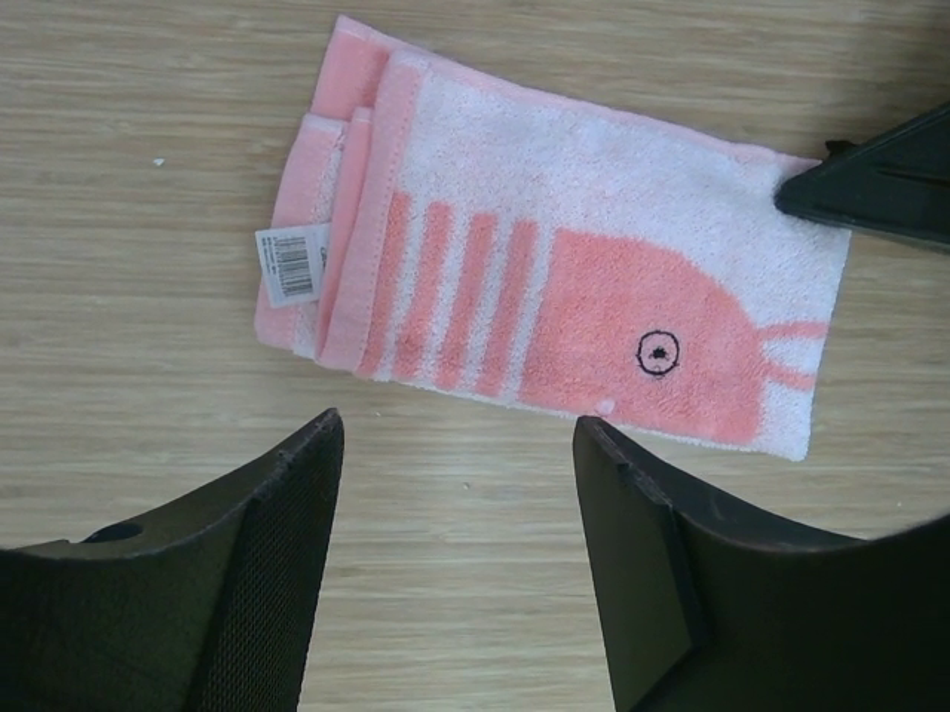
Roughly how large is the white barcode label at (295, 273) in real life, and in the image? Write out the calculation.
True span ≈ 3.1 cm
Edge pixels: (291, 227), (299, 302)
Apparent span = √((299 - 291)² + (302 - 227)²) = 75 px
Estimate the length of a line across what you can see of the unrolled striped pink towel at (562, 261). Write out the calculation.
True span ≈ 13.1 cm
Edge pixels: (533, 408), (595, 105)
Apparent span = √((595 - 533)² + (408 - 105)²) = 309 px
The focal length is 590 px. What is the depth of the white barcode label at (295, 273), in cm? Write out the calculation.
Distance from the camera = focal length · true span / apparent span = 590 · 3.1 / 75 = 24.4 cm
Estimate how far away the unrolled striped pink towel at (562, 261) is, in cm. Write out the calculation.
Distance from the camera = focal length · true span / apparent span = 590 · 13.1 / 309 = 25.0 cm
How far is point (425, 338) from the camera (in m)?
0.241
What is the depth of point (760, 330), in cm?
25.4
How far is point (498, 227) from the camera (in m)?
0.239
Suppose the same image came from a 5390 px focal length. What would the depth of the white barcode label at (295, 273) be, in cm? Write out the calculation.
Distance from the camera = focal length · true span / apparent span = 5390 · 3.1 / 75 = 222.8 cm
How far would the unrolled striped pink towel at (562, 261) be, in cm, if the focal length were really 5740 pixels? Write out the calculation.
Distance from the camera = focal length · true span / apparent span = 5740 · 13.1 / 309 = 243.3 cm
